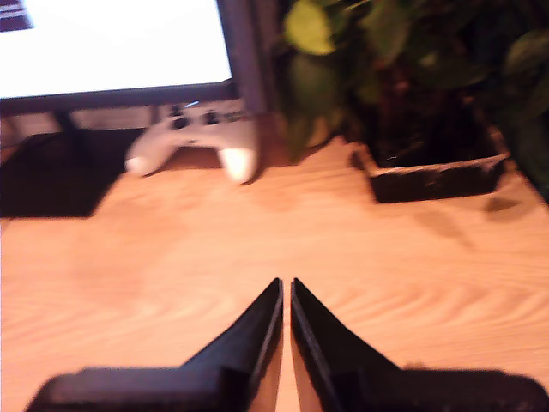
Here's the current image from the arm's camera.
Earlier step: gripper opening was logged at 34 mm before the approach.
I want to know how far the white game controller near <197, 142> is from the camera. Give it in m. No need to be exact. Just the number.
0.45

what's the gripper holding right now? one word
Nothing

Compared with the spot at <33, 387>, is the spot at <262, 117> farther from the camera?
yes

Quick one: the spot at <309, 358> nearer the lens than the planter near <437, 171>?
yes

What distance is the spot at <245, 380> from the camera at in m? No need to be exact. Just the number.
0.07

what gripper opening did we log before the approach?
The logged gripper opening was 34 mm.

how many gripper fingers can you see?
Two gripper fingers are visible.

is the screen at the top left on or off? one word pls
On

